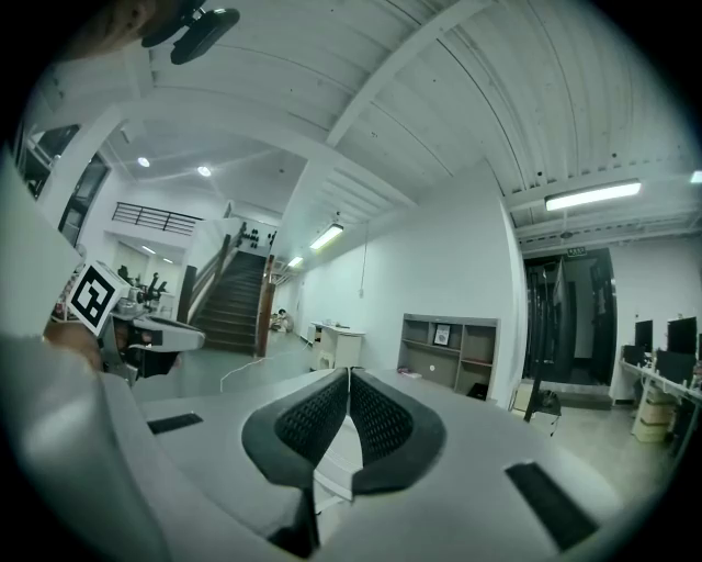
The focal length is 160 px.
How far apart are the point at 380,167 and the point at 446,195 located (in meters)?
0.827

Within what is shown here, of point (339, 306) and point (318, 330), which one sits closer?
point (318, 330)

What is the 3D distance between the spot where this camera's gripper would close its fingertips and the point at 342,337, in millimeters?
1933

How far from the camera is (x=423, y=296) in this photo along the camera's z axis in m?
1.654

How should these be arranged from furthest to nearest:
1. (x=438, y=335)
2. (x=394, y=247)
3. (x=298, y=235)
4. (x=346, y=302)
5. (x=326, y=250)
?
(x=326, y=250) → (x=298, y=235) → (x=346, y=302) → (x=394, y=247) → (x=438, y=335)

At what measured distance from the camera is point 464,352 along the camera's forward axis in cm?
112.2

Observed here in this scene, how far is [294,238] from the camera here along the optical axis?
380.4 centimetres

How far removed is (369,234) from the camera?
109.11 inches

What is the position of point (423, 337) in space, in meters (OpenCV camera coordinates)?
(0.726, 0.532, 1.539)

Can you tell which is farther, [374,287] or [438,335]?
[374,287]

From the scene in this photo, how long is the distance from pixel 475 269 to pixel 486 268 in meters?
0.097

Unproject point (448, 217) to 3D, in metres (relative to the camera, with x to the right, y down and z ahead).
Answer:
(1.024, -0.707, 1.541)

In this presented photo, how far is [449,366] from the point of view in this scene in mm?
1254

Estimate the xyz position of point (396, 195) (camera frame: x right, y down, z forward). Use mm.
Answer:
(559, -1100, 1873)

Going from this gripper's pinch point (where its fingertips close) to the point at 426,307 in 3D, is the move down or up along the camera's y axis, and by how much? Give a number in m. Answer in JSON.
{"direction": "down", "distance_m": 0.188}

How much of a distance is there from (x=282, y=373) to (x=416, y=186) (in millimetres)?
3132

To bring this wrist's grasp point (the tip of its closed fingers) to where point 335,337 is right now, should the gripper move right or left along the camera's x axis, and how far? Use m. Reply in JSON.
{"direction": "left", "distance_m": 0.223}

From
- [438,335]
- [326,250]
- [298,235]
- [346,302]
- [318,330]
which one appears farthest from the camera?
[326,250]

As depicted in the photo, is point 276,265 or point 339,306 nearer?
point 339,306

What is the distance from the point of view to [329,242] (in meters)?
4.090

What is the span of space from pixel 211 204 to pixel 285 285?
3160 mm

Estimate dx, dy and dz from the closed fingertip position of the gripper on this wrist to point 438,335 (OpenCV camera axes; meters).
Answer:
(0.810, 0.419, 1.289)

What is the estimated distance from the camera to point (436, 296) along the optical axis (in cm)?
153.5

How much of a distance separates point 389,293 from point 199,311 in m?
3.561

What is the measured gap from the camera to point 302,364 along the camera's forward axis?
261.4cm

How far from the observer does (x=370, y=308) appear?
237.0 centimetres

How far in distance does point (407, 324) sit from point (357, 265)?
1.516 metres
